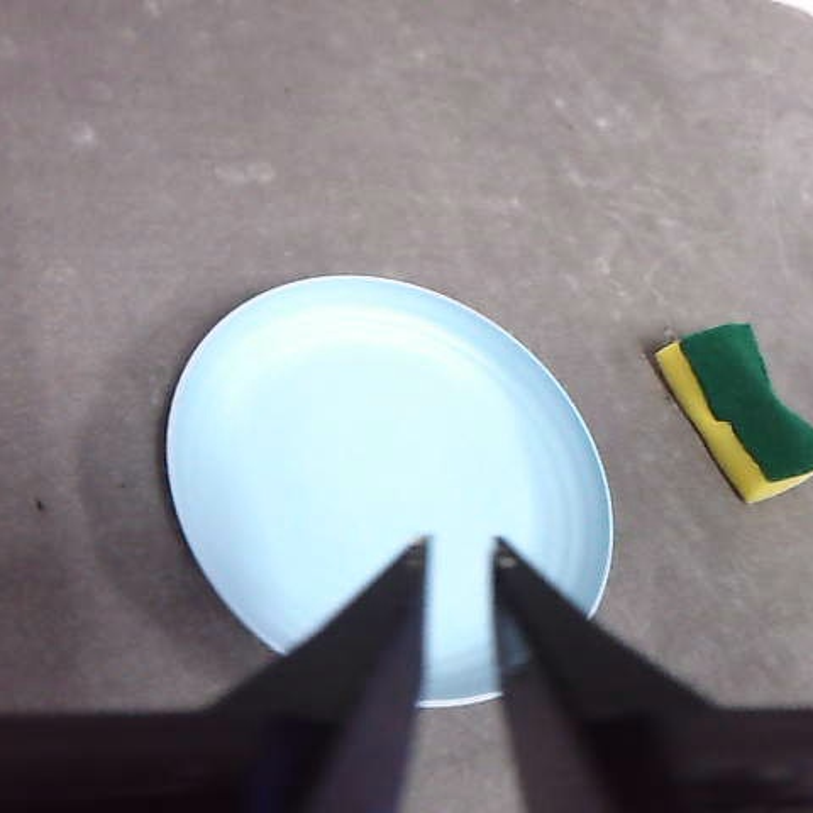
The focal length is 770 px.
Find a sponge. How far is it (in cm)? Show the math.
Location: (761, 444)
Edge pixels: (693, 335), (797, 484)
Size in the image = sqrt((797 - 693)**2 + (484 - 335)**2) = 182 px
Real size ~ 10.4 cm
Distance = focal length * real size / size in the image = 770 * 10.4 / 182 = 44.0 cm
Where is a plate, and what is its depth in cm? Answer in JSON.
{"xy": [354, 415], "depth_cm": 35.8}
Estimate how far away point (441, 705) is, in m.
0.285
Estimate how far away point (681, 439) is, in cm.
45.9
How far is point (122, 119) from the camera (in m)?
0.397
